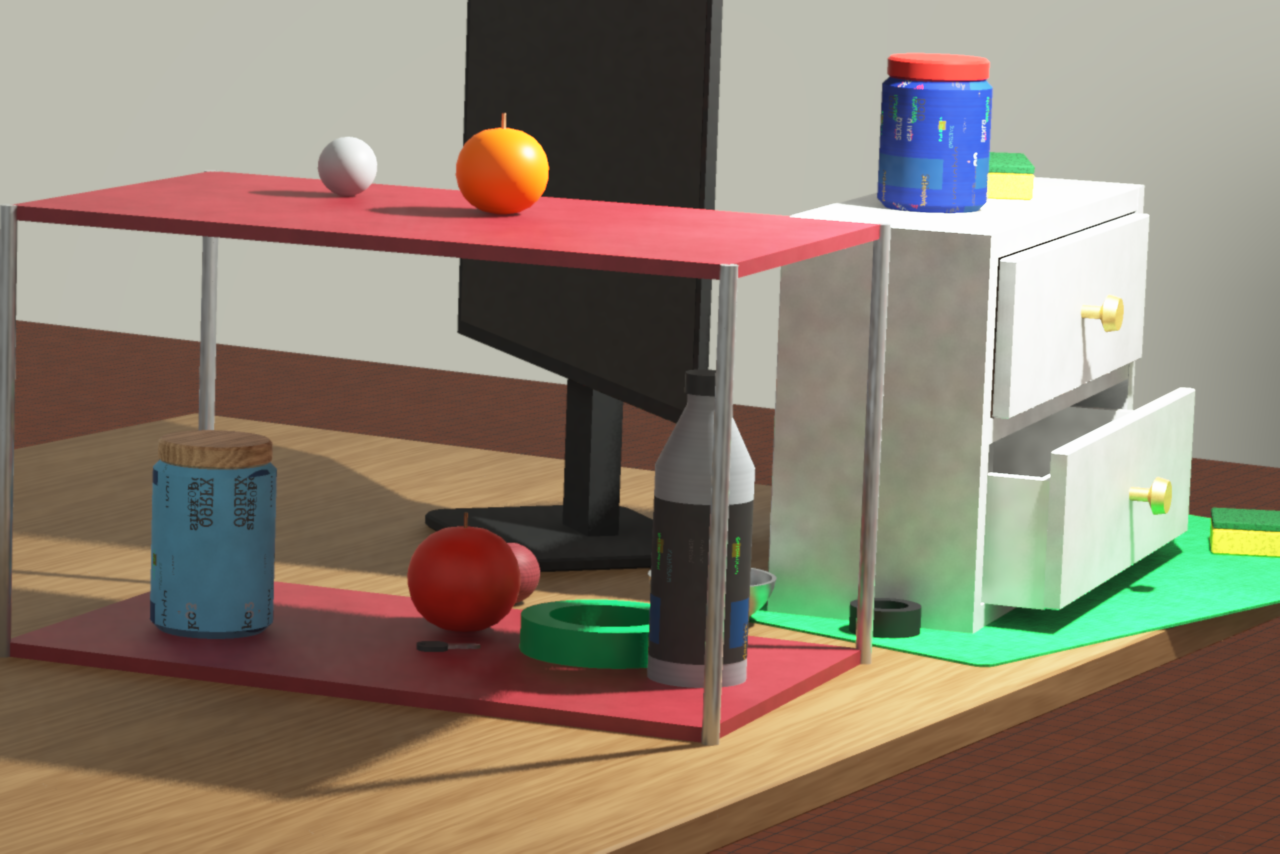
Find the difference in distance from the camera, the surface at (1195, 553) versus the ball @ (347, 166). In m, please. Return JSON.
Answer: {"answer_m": 0.47}
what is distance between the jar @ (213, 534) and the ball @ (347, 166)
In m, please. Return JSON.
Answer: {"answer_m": 0.26}
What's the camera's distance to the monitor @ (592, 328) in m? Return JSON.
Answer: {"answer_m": 3.46}
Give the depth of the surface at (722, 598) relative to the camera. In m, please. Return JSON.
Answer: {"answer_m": 2.84}
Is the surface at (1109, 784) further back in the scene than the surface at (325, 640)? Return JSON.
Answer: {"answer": true}
